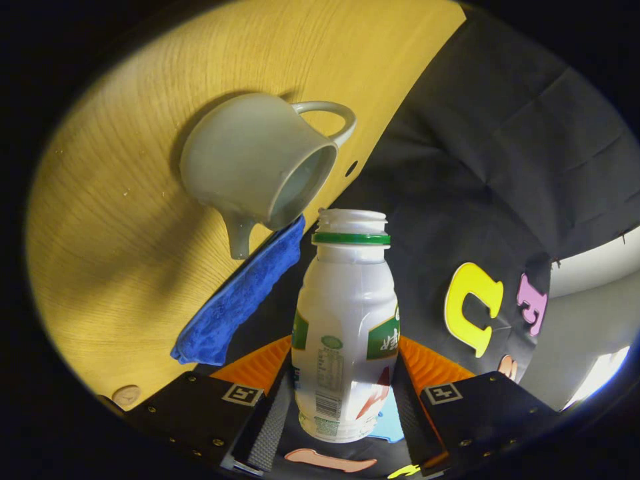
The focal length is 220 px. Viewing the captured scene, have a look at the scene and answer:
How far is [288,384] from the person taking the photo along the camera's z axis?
8.9cm

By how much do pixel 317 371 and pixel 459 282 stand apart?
0.598 metres

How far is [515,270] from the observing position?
1.983 feet

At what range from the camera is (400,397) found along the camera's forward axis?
2.92 inches

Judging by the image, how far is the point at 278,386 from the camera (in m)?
0.075

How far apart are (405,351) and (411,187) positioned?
0.658 m

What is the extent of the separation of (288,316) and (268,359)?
352 mm

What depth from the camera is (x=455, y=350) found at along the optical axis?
422mm

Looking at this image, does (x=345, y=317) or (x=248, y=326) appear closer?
(x=345, y=317)

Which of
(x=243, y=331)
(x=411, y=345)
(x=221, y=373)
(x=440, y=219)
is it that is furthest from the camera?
(x=440, y=219)

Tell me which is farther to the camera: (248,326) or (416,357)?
(248,326)

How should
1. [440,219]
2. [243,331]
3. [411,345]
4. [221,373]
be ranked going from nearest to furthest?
[221,373]
[411,345]
[243,331]
[440,219]

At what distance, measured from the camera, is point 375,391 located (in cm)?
8.3

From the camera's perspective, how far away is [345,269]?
9.0 cm

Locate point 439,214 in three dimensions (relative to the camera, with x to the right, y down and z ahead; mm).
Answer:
(388, -99, 611)

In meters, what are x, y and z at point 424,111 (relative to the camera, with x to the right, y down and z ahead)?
(0.395, -0.589, 0.619)

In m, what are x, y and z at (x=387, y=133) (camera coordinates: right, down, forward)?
(0.232, -0.447, 0.653)

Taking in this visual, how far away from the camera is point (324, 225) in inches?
3.80

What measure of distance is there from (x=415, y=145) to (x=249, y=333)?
0.834 meters

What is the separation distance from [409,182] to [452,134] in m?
0.334

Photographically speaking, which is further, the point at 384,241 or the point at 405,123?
the point at 405,123

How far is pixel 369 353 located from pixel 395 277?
45.3 centimetres

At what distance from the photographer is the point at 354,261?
90 mm
